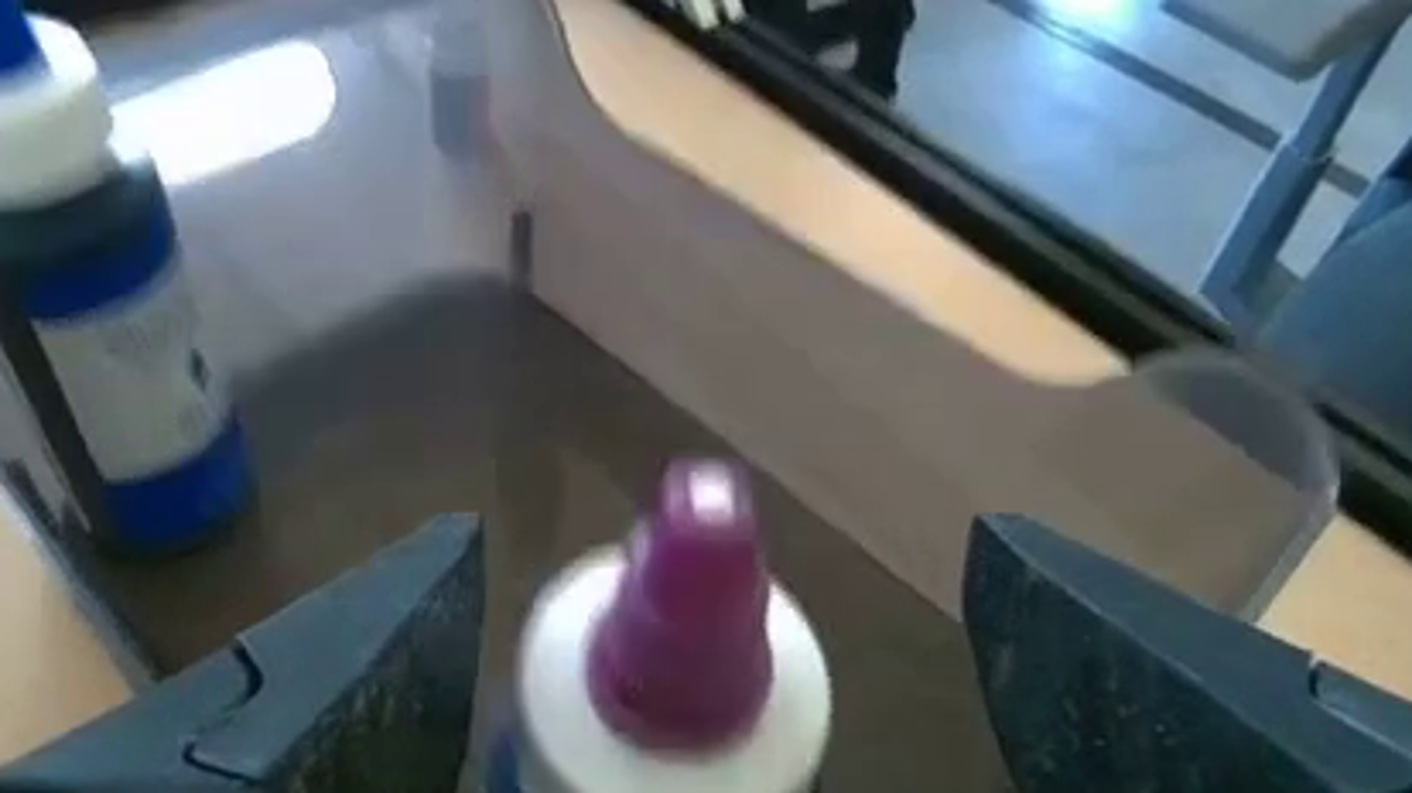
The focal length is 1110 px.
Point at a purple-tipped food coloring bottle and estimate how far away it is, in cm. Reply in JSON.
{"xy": [671, 654], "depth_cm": 8.6}
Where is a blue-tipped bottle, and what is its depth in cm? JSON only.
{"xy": [56, 227], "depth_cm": 16.9}
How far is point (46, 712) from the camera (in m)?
0.199
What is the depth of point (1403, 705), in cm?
6.6
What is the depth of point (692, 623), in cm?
8.5
